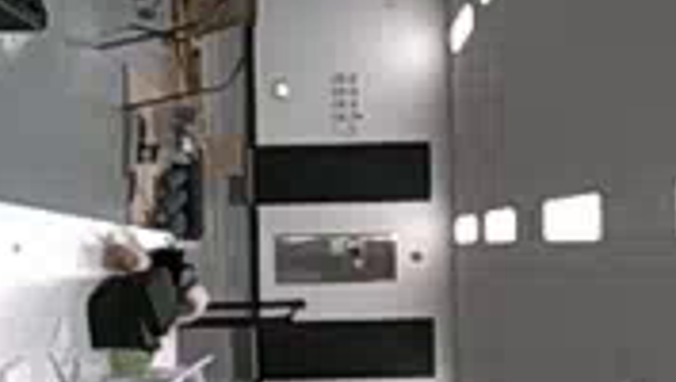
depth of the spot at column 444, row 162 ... 8.24 m
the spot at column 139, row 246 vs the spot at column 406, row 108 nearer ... the spot at column 139, row 246
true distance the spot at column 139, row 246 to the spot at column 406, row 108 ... 6.57 m
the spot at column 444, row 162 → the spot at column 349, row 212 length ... 1.07 m
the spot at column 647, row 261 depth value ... 4.00 m
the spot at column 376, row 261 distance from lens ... 8.17 m
